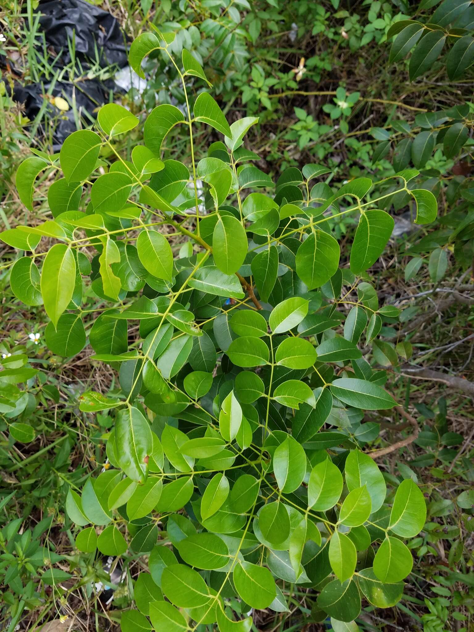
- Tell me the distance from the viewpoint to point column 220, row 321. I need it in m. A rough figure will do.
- 0.64 m.
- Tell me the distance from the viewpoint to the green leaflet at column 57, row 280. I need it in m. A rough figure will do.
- 0.45 m.
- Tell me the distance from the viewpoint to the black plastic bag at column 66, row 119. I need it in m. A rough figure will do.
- 1.37 m.
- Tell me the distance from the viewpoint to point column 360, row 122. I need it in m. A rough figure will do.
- 1.46 m.
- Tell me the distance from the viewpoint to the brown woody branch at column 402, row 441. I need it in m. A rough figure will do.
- 0.80 m.
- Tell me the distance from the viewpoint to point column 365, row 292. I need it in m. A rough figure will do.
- 0.72 m.
